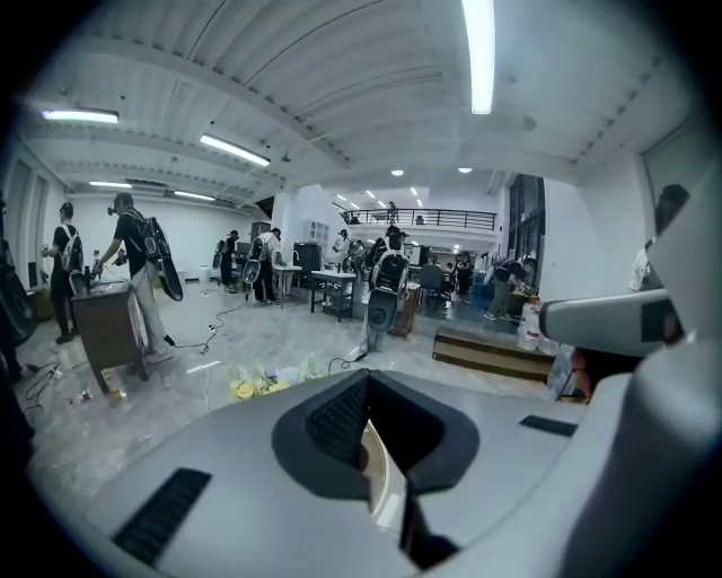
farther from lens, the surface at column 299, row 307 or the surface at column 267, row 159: The surface at column 299, row 307.
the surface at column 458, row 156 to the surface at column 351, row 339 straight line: 306 centimeters.
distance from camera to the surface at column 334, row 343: 203 centimeters.
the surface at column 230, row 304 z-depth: 282 centimeters.
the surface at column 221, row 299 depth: 298 centimeters.
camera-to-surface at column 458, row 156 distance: 195 centimeters.
